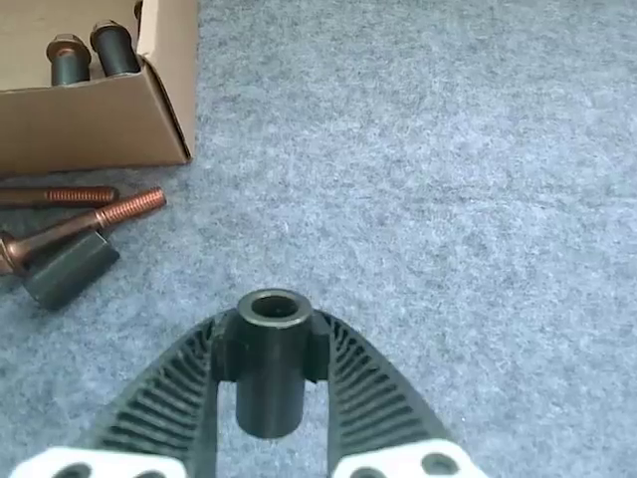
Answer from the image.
[request] How far is the point at <568, 262> from where the picture was taken?
[reply] About 195mm from the camera.
[request] Depth to the upright sleeve located at <271, 382>, please.
[reply] Depth: 113mm.
[request] Find the depth of the point at <218, 304>.
[reply] Roughly 194mm.
[request] The point at <403, 36> and the point at <52, 377>: which one is nearer to the camera?
[reply] The point at <52, 377> is the nearer one.
[request] Based on this photo, what's the distance between the point at <52, 377> and the upright sleeve located at <271, 382>?
[reply] Straight line: 122mm.
[request] How far is the point at <293, 247> from me, looking through this camera?
[reply] About 202mm from the camera.
